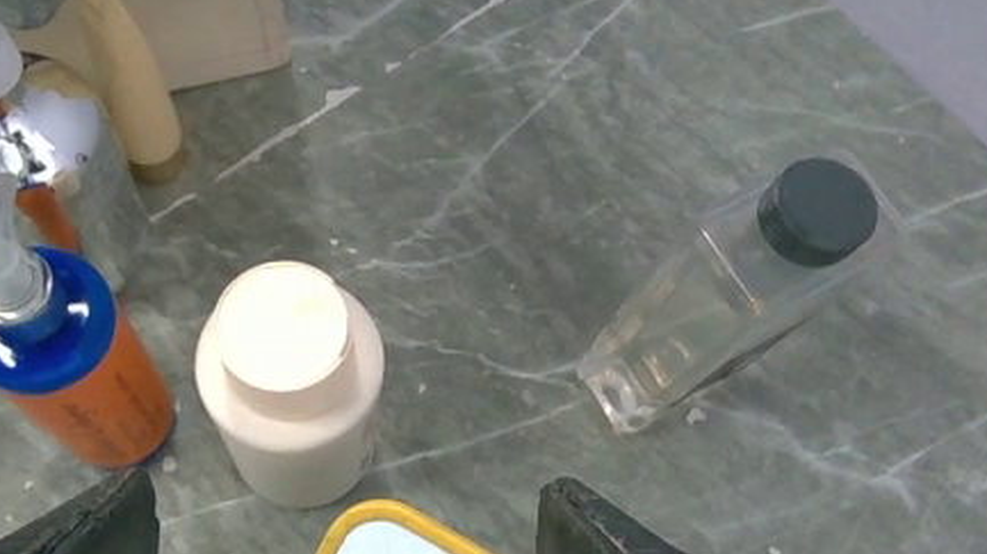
0.8 inches wide hole, the dark cap at (817,208) pass or not
Write 1 for yes and 0 for no.
0
Guess how far the dark cap at (817,208) is from the lens. I need it in inches. Roughly is fine. Say it as you would aloud.
twelve inches
